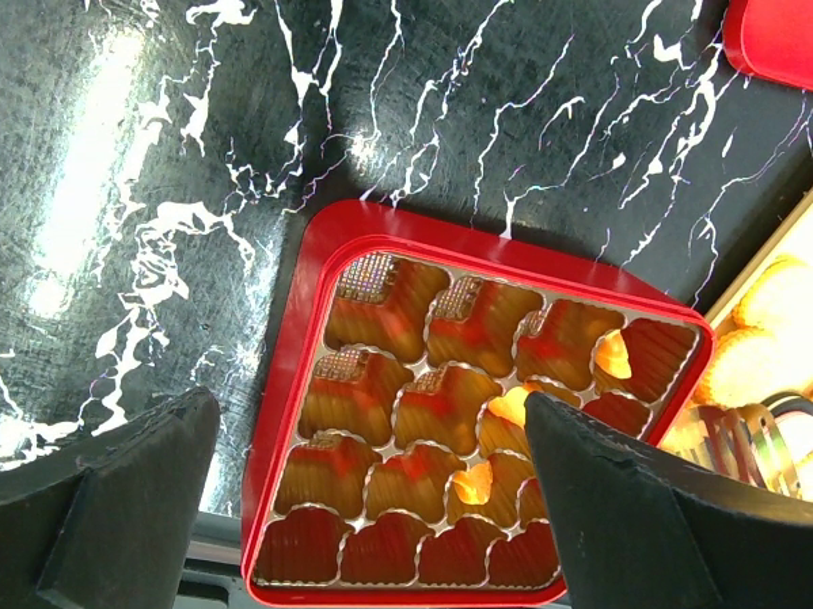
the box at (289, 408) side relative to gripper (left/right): Left
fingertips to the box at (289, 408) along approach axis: 0.03 m
